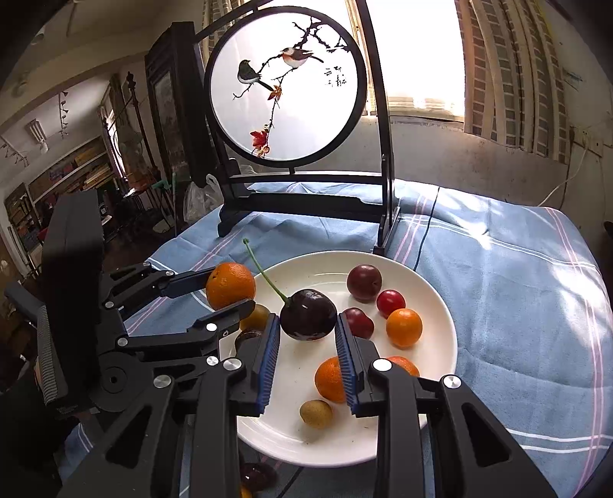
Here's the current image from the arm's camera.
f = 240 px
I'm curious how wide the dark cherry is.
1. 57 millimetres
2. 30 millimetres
2. 30 millimetres
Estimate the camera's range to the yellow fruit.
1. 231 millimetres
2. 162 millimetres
2. 162 millimetres
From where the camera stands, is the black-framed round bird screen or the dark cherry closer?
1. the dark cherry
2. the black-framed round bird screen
1. the dark cherry
